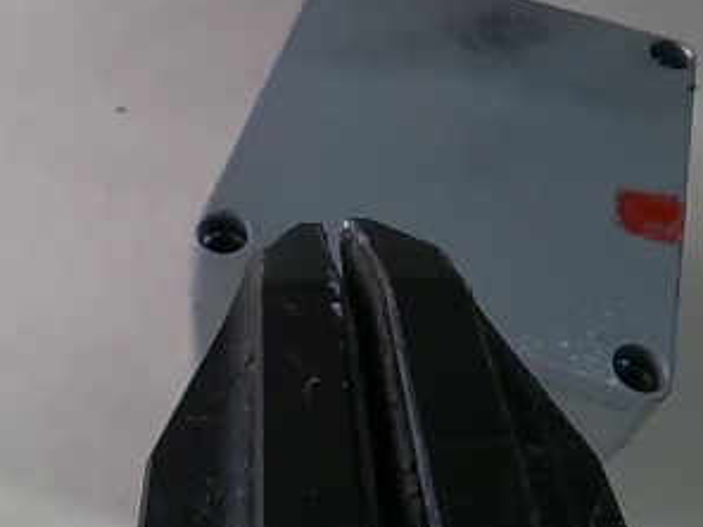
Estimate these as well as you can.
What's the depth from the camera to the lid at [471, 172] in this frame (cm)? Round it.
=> 16cm
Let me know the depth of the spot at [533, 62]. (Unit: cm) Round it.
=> 17cm
